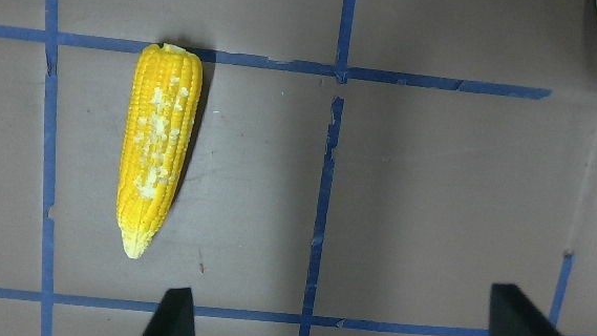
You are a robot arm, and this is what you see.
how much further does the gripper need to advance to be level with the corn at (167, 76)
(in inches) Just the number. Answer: 8.1
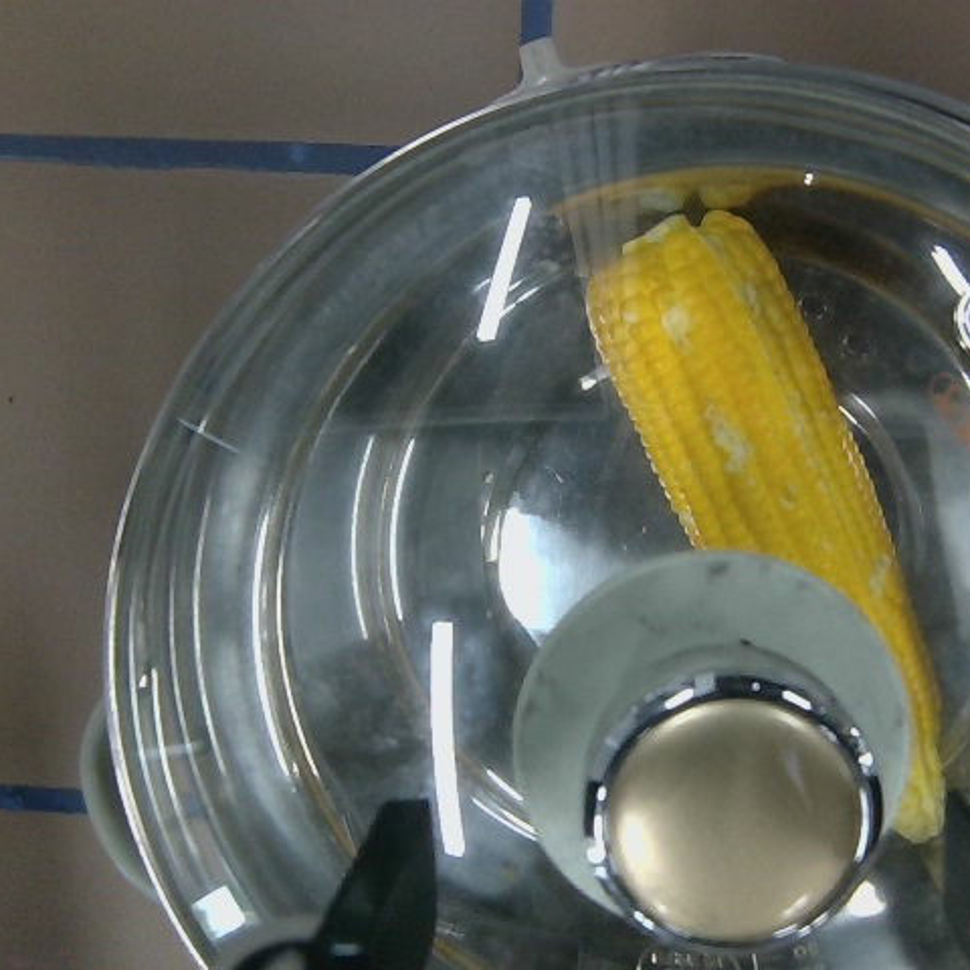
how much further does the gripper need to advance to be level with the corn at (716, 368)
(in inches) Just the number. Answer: 2.9
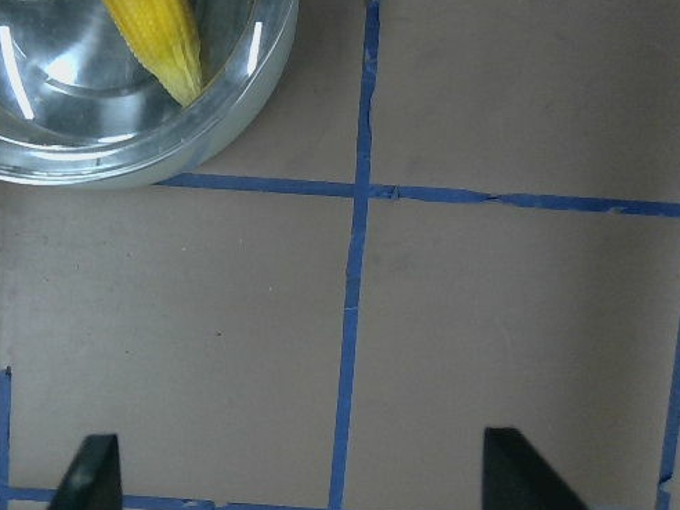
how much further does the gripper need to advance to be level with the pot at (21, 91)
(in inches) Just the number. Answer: 9.9
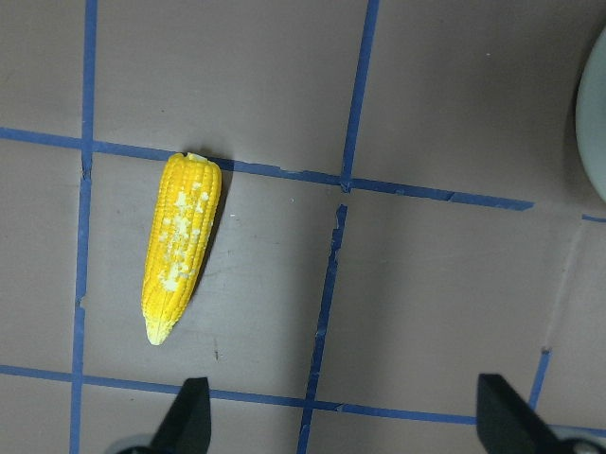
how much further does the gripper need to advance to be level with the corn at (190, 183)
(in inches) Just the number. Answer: 8.2
